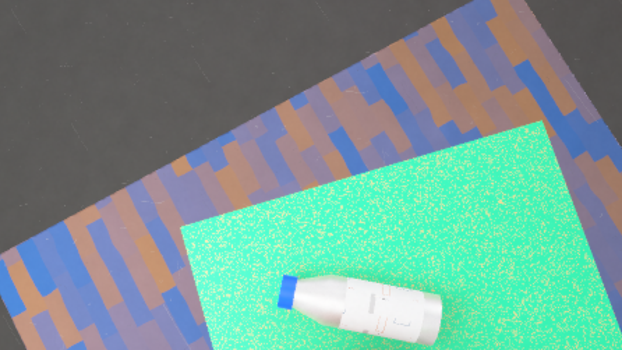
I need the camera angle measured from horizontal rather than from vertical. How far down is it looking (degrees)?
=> about 78°
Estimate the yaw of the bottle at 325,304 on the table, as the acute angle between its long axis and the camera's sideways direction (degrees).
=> about 11°
